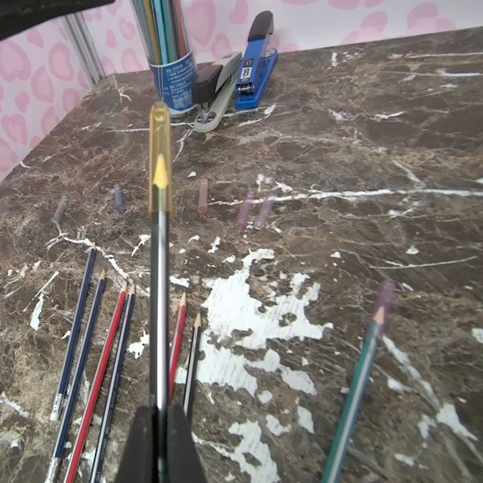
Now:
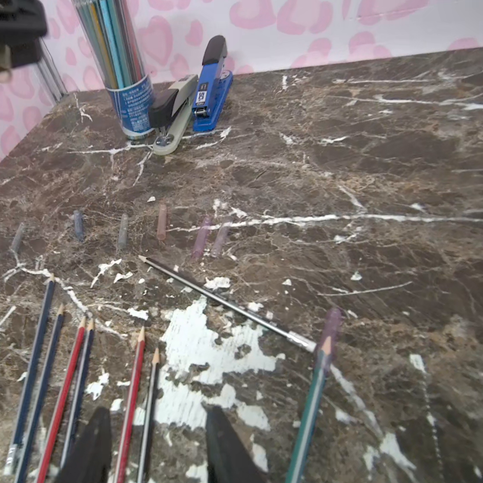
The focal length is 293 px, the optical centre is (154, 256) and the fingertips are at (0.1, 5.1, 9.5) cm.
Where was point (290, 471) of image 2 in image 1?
[338, 434]
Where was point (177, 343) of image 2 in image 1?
[219, 309]
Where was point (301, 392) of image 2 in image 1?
[350, 361]
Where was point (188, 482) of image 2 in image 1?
[230, 438]
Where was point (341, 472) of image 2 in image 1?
[394, 438]
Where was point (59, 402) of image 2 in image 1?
[101, 359]
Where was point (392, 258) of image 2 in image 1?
[454, 233]
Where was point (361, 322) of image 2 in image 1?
[417, 295]
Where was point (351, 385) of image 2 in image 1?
[405, 356]
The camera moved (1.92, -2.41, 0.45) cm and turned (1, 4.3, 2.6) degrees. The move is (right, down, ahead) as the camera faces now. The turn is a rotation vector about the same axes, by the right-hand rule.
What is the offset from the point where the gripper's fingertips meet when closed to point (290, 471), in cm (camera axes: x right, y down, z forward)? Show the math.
Match in image 1: (338, 434)
Lens distortion: small
Corrected for the turn = (338, 434) rotated by (-1, -4.3, -2.6) degrees = (318, 425)
Parallax in y = 425 - 471 = -46 px
Pixels from centre = 425 - 256 = 169 px
Depth = (focal length * move down - pixels from centre * move ahead) / parallax = (293 * (-2.41) - 169 * 0.45) / (-46) = (-706.13 - 76.05) / (-46) = -782.18 / (-46) = 17.0 cm
Right of the camera ≈ 7.9 cm
Down from the camera ≈ 11.7 cm
Offset = (right, down, depth) - fingertips = (7.9, 11.7, 17.0) - (0.1, 5.1, 9.5) = (7.8, 6.6, 7.5) cm
If I closed now, would that point be between the fingertips? no
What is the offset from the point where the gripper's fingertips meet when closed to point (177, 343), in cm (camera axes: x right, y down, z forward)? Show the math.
Match in image 1: (219, 309)
Lens distortion: small, but non-square pixels can throw off triangulation
Estimated depth ≈ 25.2 cm
Right of the camera ≈ 2.0 cm
Down from the camera ≈ 7.0 cm
Offset = (right, down, depth) - fingertips = (2.0, 7.0, 25.2) - (0.1, 5.1, 9.5) = (1.9, 1.9, 15.7) cm
If I closed now, would that point be between the fingertips? no
